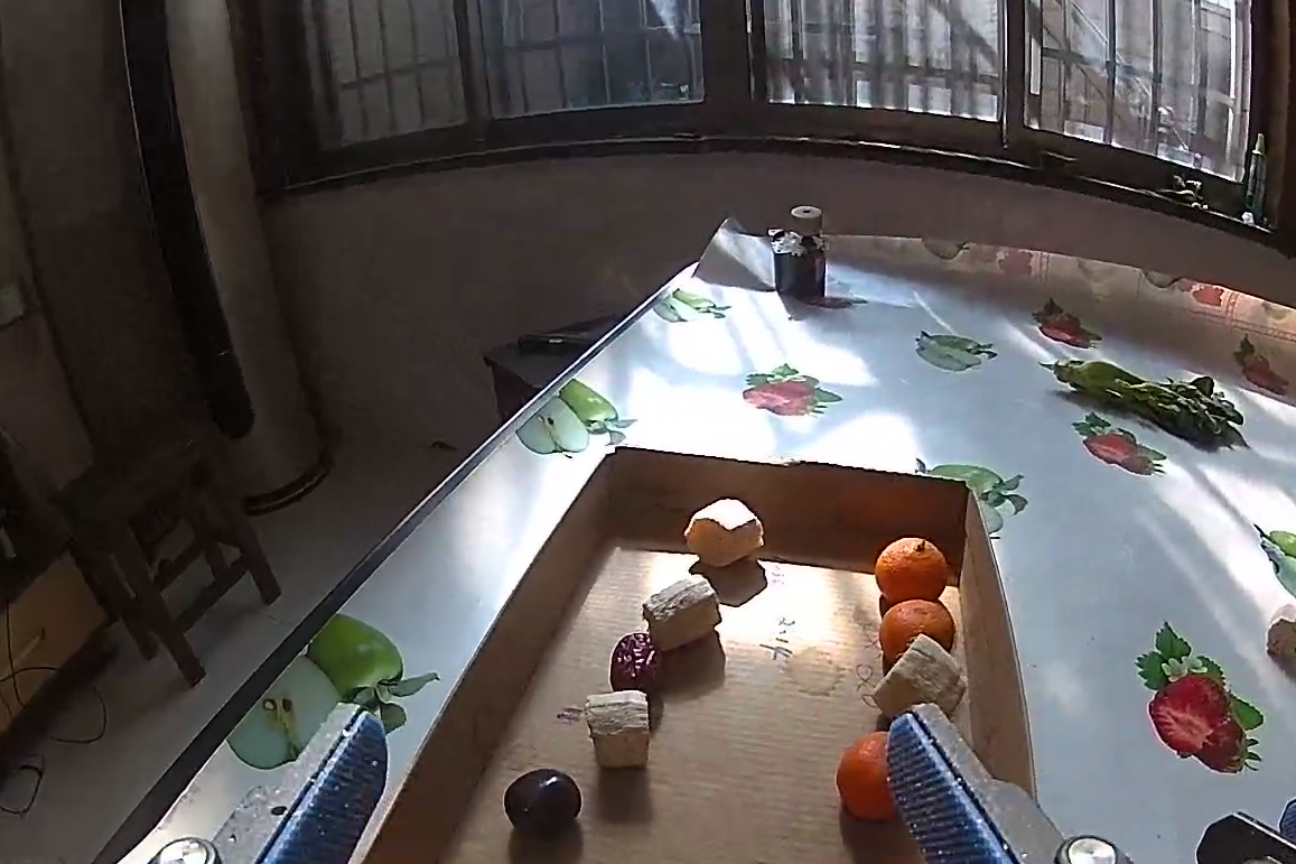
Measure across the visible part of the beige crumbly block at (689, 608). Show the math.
True size: about 3.2 cm
Opposite edges: (648, 627), (715, 597)
Apparent size = sqrt((715 - 648)^2 + (627 - 597)^2) = 73 px
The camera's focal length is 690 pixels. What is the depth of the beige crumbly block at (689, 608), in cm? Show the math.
Depth = focal length * true size / apparent size = 690 * 3.2 / 73 = 30.2 cm
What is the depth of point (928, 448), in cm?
43.4
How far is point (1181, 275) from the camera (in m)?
1.01
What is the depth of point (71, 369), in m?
1.29
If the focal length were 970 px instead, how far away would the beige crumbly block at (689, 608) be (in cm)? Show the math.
Depth = focal length * true size / apparent size = 970 * 3.2 / 73 = 42.5 cm
